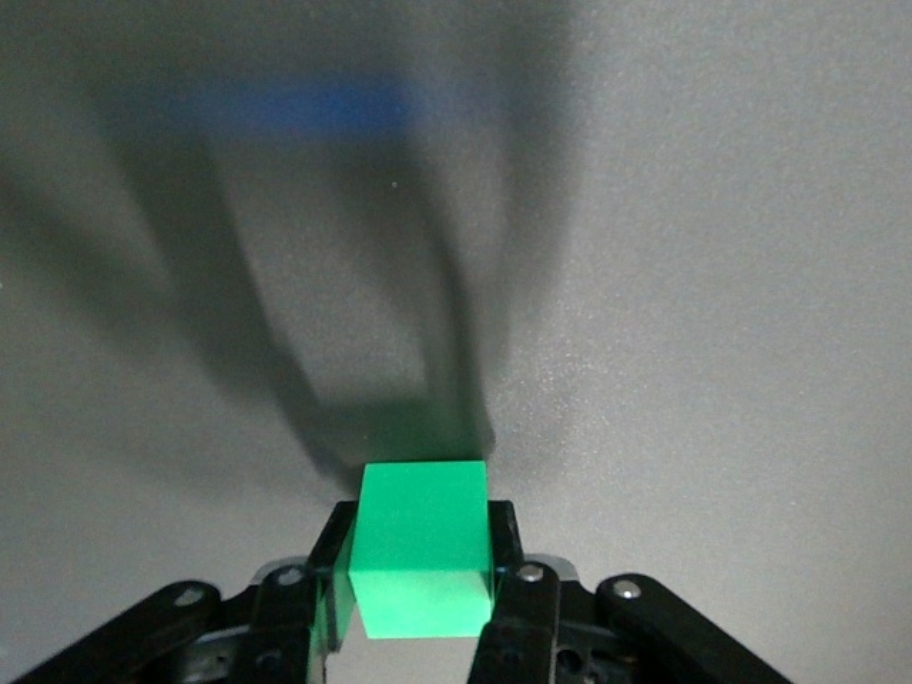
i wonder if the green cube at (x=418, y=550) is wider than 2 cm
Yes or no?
Yes
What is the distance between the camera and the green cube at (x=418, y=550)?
It's roughly 0.136 m from the lens.
